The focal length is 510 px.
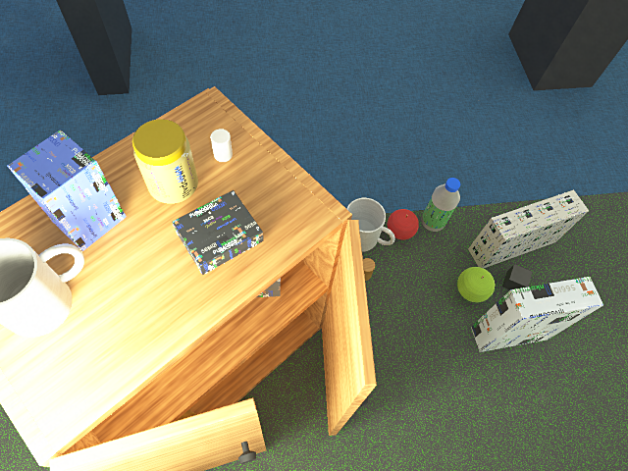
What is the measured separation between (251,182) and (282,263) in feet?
0.43

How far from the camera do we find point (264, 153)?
72.2 centimetres

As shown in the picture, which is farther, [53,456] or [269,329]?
[269,329]

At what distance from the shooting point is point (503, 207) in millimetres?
1278

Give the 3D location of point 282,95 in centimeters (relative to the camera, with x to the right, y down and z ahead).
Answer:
(-14.0, -61.3, 222.4)

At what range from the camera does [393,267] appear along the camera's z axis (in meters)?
1.18

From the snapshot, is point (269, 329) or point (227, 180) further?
point (269, 329)

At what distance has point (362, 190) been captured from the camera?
2015mm

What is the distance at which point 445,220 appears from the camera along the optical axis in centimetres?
119.1

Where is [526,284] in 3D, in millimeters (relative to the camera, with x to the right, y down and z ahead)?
(473, 108, 1135)

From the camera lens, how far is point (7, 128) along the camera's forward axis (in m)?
2.06

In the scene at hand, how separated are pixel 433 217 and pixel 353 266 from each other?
589 mm

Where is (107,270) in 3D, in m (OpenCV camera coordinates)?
(-0.256, 0.043, 0.625)

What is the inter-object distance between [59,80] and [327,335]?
1.86 metres

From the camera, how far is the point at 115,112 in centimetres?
212.6

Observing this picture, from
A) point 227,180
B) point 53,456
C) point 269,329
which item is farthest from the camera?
point 269,329

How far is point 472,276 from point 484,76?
5.114 ft

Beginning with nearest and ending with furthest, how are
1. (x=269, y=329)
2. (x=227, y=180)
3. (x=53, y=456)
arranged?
(x=53, y=456) → (x=227, y=180) → (x=269, y=329)

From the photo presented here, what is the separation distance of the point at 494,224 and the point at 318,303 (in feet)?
1.37

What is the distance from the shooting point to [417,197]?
2015mm

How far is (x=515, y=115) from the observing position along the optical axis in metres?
2.25

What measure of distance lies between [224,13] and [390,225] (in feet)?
5.76

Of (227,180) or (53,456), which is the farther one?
(227,180)
